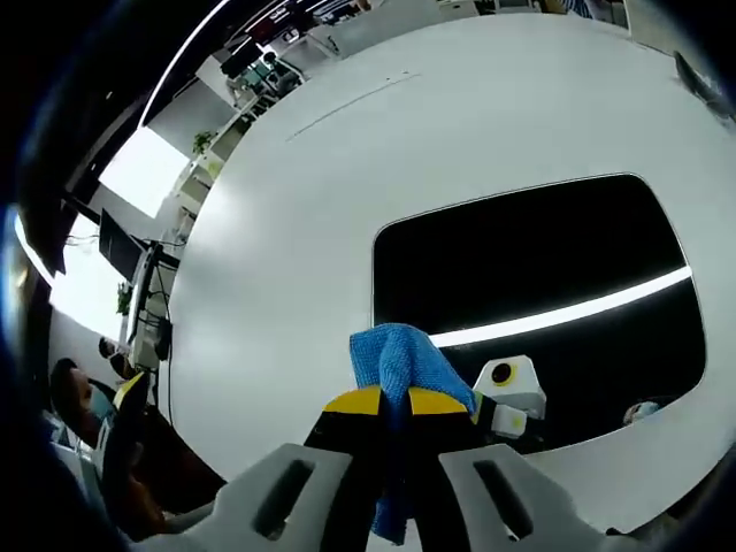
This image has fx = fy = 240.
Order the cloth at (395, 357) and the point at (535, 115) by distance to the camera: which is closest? The cloth at (395, 357)
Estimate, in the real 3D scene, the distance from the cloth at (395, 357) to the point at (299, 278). Approximately 14.3 centimeters
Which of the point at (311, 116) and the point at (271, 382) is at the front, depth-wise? The point at (271, 382)
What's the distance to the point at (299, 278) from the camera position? Approximately 22.1 centimeters
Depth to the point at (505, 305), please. Approximately 12.5 centimeters
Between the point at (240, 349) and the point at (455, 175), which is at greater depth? The point at (240, 349)
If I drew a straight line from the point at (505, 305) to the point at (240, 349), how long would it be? Approximately 25.8 centimeters
